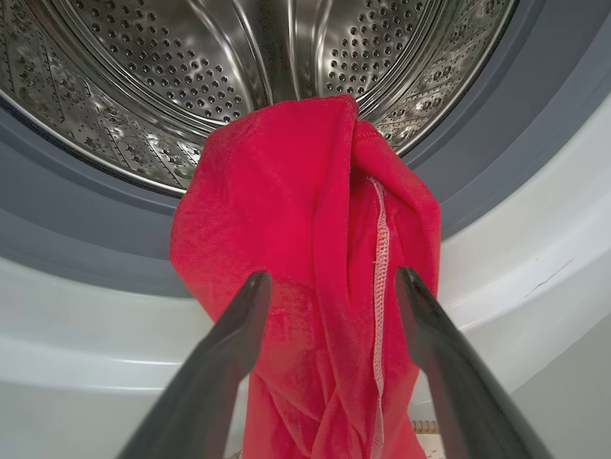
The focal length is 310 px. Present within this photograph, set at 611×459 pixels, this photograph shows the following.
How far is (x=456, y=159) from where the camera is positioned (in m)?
0.15

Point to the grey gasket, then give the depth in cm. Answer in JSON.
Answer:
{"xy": [31, 191], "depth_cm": 14.9}

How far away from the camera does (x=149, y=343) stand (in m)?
0.20

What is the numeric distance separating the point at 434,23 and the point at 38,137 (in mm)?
404

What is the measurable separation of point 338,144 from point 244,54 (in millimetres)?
290

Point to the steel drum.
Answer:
(191, 64)

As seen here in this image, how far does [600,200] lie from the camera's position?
151mm

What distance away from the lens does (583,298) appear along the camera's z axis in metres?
0.20

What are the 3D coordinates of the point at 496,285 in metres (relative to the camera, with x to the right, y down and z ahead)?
(0.123, 0.037, 0.190)

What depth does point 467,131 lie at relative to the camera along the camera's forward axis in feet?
0.51

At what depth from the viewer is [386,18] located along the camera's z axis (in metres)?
0.36

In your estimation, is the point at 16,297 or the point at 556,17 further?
the point at 16,297

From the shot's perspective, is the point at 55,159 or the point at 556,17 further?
the point at 55,159

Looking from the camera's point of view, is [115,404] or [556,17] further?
[115,404]

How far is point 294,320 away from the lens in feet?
0.49

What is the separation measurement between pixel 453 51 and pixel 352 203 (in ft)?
1.01

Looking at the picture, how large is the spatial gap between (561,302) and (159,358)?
0.27m

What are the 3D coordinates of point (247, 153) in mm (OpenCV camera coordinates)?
(-29, -39, 165)

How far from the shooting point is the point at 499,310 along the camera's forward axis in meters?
0.19
